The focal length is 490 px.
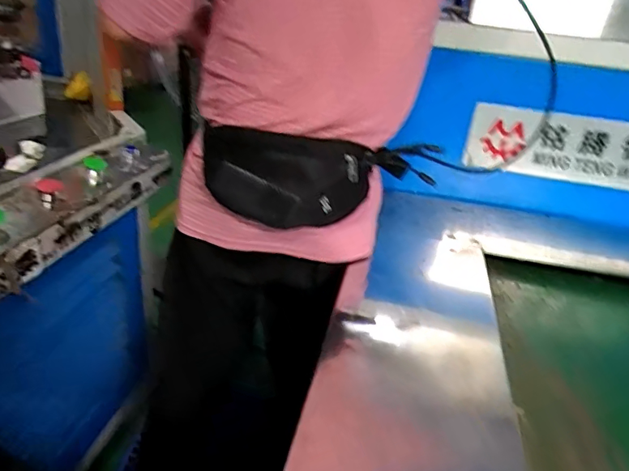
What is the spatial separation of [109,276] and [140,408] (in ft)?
1.10

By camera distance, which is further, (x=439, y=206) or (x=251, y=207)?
(x=439, y=206)

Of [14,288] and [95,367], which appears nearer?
[14,288]

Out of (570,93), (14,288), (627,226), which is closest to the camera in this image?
(14,288)

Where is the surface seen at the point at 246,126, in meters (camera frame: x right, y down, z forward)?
(-0.099, -0.159, 0.713)

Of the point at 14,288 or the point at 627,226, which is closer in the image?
the point at 14,288

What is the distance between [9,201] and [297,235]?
41.7 centimetres

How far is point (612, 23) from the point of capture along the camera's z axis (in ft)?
2.96

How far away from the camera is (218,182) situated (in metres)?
0.75

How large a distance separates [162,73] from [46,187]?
112.0 centimetres

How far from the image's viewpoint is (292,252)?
2.595ft

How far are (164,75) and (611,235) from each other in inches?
60.06

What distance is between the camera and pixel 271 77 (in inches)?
25.21

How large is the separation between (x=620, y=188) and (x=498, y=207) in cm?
23.9

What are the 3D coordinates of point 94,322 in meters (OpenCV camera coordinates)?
(-0.478, 0.189, 1.060)

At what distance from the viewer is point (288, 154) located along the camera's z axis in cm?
68.7

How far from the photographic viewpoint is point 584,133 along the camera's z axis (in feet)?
3.17

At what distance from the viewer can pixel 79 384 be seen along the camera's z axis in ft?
3.45

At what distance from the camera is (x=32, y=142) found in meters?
1.11

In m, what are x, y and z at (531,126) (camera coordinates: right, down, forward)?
(0.446, -0.224, 1.003)

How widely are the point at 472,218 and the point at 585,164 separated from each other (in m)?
0.25

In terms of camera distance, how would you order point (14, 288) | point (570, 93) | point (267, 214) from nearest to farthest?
1. point (14, 288)
2. point (267, 214)
3. point (570, 93)

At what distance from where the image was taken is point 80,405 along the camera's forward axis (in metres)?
1.05
